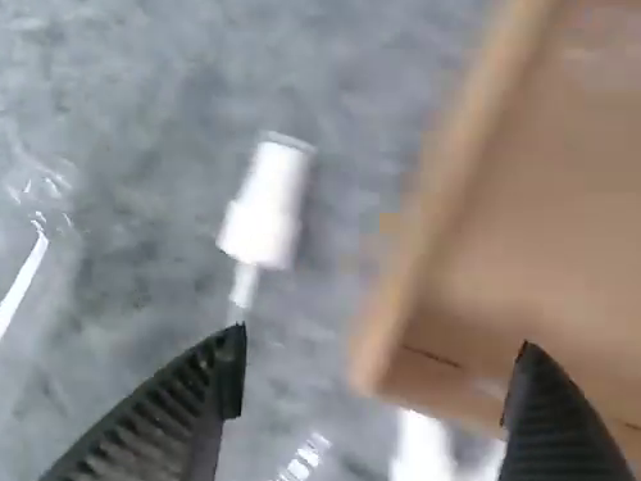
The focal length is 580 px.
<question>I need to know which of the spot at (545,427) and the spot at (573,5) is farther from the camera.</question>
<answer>spot at (573,5)</answer>
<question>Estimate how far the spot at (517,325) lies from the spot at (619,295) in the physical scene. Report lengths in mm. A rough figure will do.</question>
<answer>38</answer>
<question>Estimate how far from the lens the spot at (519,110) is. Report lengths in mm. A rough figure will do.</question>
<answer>205</answer>
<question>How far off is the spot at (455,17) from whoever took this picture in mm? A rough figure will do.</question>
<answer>198</answer>
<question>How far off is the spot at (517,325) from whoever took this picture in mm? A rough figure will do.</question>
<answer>218</answer>
